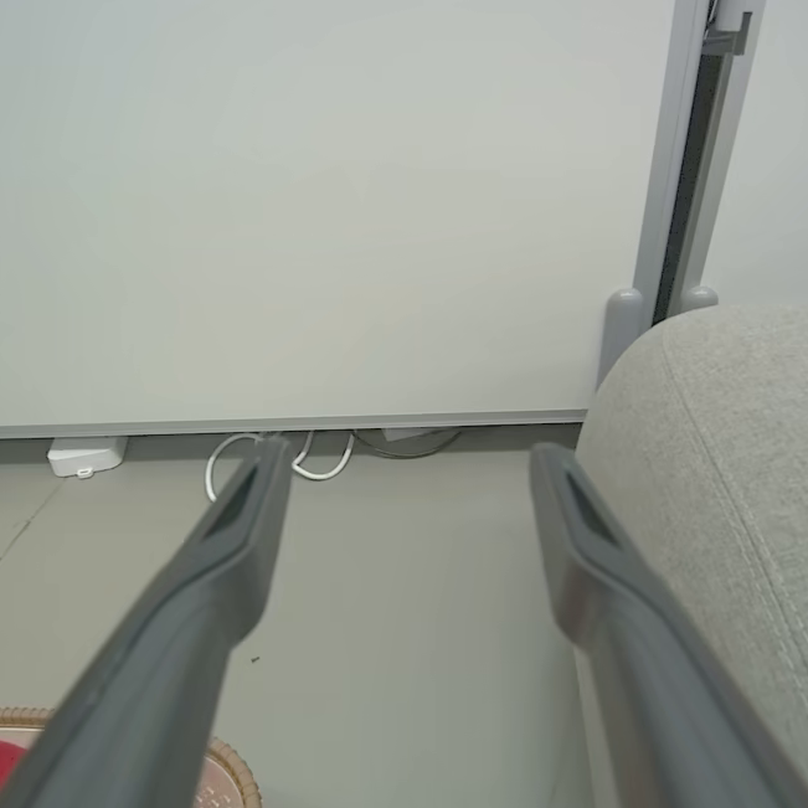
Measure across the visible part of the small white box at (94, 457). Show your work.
Real size: about 9.9 cm
Opposite edges: (47, 459), (122, 456)
Apparent size = sqrt((122 - 47)^2 + (459 - 456)^2) = 75 px
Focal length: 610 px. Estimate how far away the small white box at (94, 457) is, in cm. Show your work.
Distance = focal length * real size / apparent size = 610 * 9.9 / 75 = 80.5 cm
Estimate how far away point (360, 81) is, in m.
0.557
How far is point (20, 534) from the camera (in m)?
0.752
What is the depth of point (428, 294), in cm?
68.1
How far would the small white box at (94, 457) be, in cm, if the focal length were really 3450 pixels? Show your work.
Distance = focal length * real size / apparent size = 3450 * 9.9 / 75 = 455.4 cm
